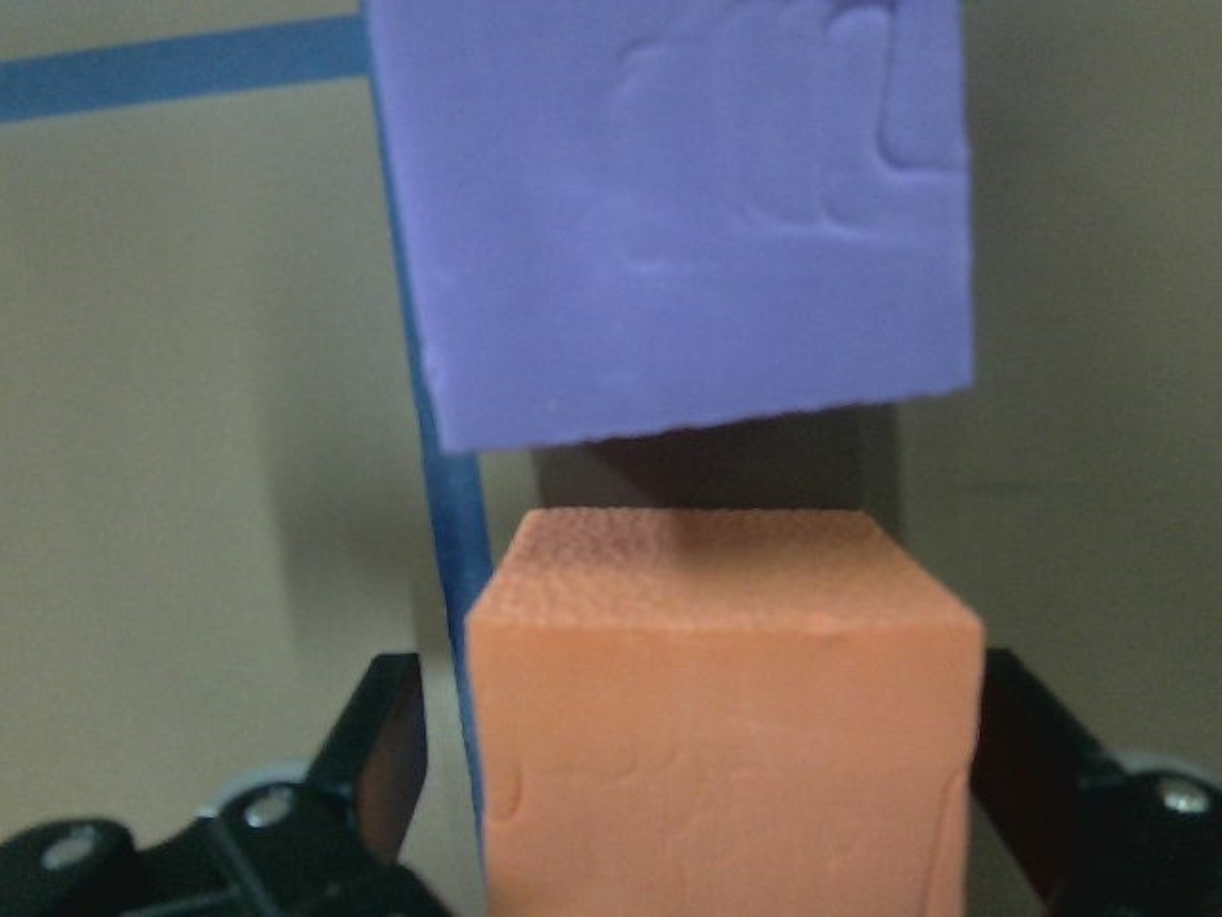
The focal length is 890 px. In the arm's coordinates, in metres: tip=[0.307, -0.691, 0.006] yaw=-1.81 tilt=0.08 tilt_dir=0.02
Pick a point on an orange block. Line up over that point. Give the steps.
Orange block: at (728, 725)
Where the gripper would land: (691, 672)
Offset right in the image ≈ 0.003 m
Offset up in the image ≈ 0.013 m (as if seen from straight overhead; perspective puts the point's pixel below the landing spot)
Image right, in the arm's axes = (cos(yaw), sin(yaw)) = (cos(-1.81), sin(-1.81)) = (-0.237, -0.972)
Image up, in the arm's axes = (-sin(yaw), cos(yaw)) = (0.972, -0.237)
Move = offset right × image right + offset up × image up = 0.003 × (-0.237, -0.972) + 0.013 × (0.972, -0.237) = (0.012, -0.006) m
Goal = tip + move = (0.307, -0.691) + (0.012, -0.006) = (0.319, -0.697) m
Distance to move = √(0.012² + (-0.006)²) = 0.013 m
Lined up before the move (within 0.02 m)? 0.013 < 0.02, so yes
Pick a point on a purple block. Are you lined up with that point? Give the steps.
Purple block: at (688, 213)
Where the gripper would land: (691, 672)
Offset right in the image ≈ -0.001 m
Offset up in the image ≈ 0.072 m
Image right, in the arm's axes = (cos(yaw), sin(yaw)) = (cos(-1.81), sin(-1.81)) = (-0.237, -0.972)
Image up, in the arm's axes = (-sin(yaw), cos(yaw)) = (0.972, -0.237)
Move = offset right × image right + offset up × image up = -0.001 × (-0.237, -0.972) + 0.072 × (0.972, -0.237) = (0.070, -0.016) m
Goal = tip + move = (0.307, -0.691) + (0.070, -0.016) = (0.377, -0.707) m
Distance to move = √(0.070² + (-0.016)²) = 0.072 m
Lined up (within 0.02 m)? 0.072 ≥ 0.02, so no
